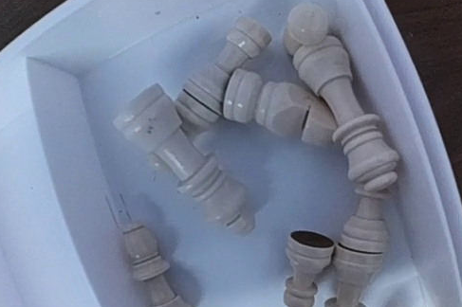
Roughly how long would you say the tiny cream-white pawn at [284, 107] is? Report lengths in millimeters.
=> 34 millimeters
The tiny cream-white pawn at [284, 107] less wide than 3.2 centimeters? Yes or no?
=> yes
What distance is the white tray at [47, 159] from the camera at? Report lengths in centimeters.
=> 8.3 centimeters
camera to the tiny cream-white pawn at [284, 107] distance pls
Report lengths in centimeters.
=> 9.4 centimeters
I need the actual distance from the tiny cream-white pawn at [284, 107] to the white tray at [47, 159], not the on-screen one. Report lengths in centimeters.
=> 7.6 centimeters
